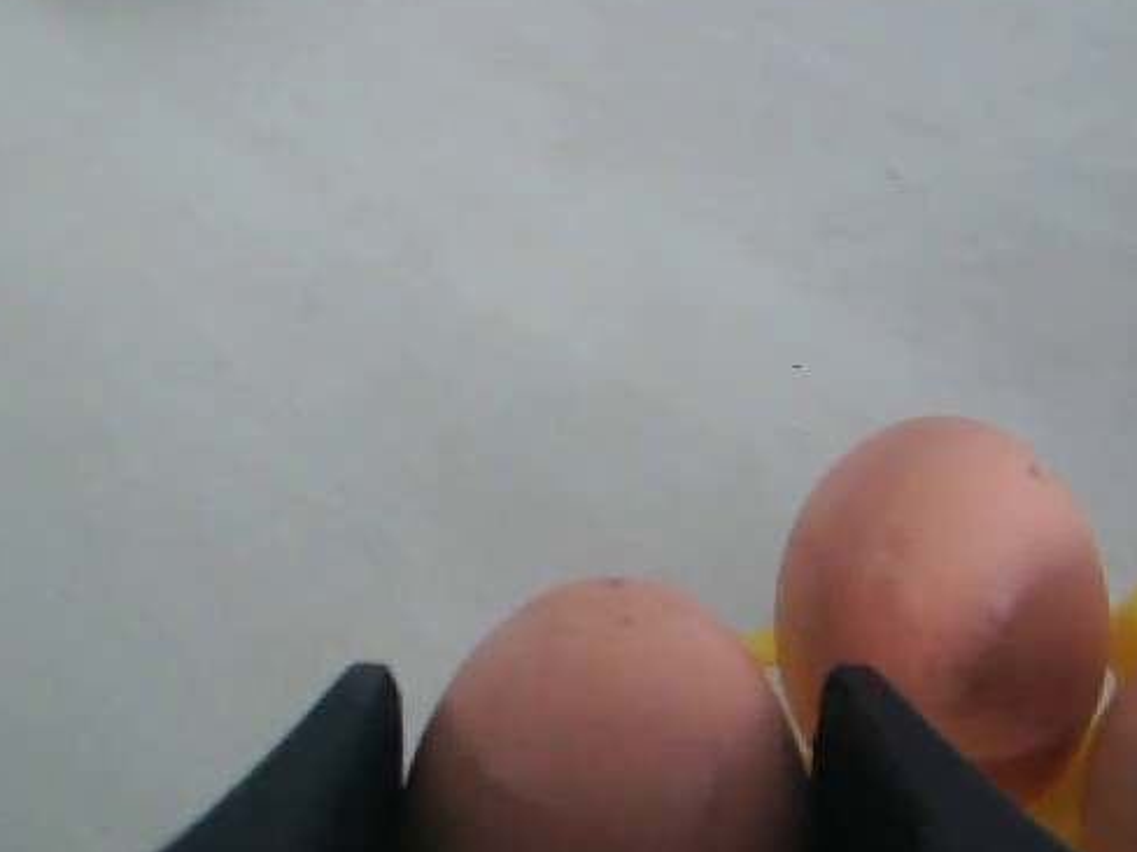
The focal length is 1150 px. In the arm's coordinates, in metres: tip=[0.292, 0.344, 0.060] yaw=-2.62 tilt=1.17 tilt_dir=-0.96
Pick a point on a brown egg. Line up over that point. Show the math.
Brown egg: pixel (602, 843)
Spot straight below the gripper: (616, 747)
Error right in the image: about 0.002 m
Error up in the image: about -0.019 m
Image right, in the arm's axes = (cos(yaw), sin(yaw)) = (cos(-2.62), sin(-2.62)) = (-0.867, -0.498)
Image up, in the arm's axes = (-sin(yaw), cos(yaw)) = (0.498, -0.867)
Move = error right * image right + error up * image up = 0.002 * (-0.867, -0.498) + (-0.019) * (0.498, -0.867) = (-0.011, 0.015) m
New position = tip + move = (0.292, 0.344) + (-0.011, 0.015) = (0.281, 0.359) m
Distance to move = sqrt((-0.011)^2 + 0.015^2) = 0.019 m
Lined up already (within 0.02 m)? 0.019 < 0.02, so yes
